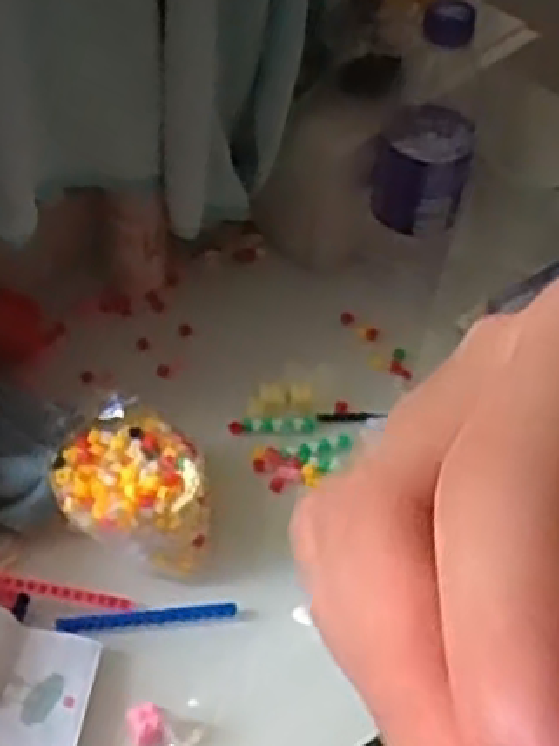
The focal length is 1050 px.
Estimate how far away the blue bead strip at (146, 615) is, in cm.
59.6
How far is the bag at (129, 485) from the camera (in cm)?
62.6
